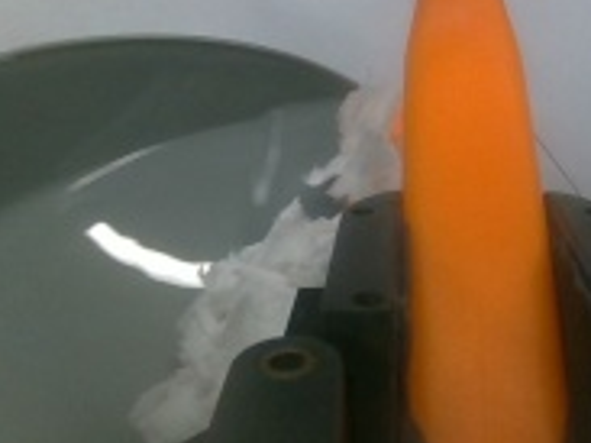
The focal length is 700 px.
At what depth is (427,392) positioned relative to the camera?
3.26 inches

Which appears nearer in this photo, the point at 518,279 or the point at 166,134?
the point at 518,279

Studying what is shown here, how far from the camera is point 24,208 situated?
199 mm

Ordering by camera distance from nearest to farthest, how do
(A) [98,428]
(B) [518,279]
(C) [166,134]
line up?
(B) [518,279] → (A) [98,428] → (C) [166,134]

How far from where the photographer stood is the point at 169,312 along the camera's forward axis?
0.589 feet

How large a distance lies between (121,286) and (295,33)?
0.096 meters

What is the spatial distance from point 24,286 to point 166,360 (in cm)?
4.3

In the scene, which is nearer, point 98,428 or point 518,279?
point 518,279

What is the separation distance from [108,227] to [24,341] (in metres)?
0.034

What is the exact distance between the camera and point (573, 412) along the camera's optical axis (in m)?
0.079

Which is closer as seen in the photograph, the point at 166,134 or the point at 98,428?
the point at 98,428

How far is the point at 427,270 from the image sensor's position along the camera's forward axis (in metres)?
0.092

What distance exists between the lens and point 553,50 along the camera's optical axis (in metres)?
0.206

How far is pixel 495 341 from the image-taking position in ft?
0.275

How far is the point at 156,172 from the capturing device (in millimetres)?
193

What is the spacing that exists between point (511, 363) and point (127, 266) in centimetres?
12.5

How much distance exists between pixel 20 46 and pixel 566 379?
0.211 metres

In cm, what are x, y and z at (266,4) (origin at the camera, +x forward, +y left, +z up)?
(23.5, 0.9, 7.1)

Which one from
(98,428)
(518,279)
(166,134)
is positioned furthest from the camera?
(166,134)

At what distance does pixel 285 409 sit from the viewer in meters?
0.064

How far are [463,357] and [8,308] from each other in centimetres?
13.5

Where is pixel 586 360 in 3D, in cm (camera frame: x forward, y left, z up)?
(7.5, -3.3, -1.6)

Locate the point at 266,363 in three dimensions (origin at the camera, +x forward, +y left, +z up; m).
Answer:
(0.071, 0.003, -0.014)
